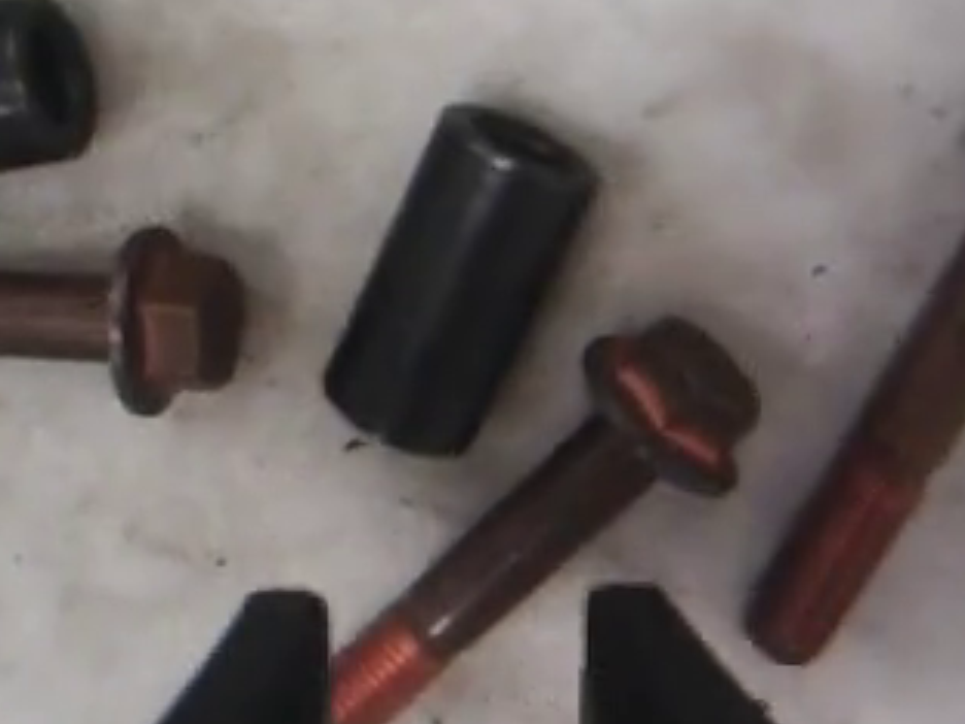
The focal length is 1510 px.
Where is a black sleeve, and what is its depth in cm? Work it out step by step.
Position in the image: (465, 273)
Opposite edges: (386, 442), (534, 122)
Size in pixels = sqrt((534 - 386)**2 + (442 - 122)**2) = 353 px
Actual size ~ 3.7 cm
Distance from the camera = focal length * actual size / size in pixels = 1510 * 3.7 / 353 = 15.8 cm
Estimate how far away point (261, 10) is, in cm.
16.0
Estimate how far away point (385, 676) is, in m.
0.17
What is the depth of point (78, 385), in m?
0.17
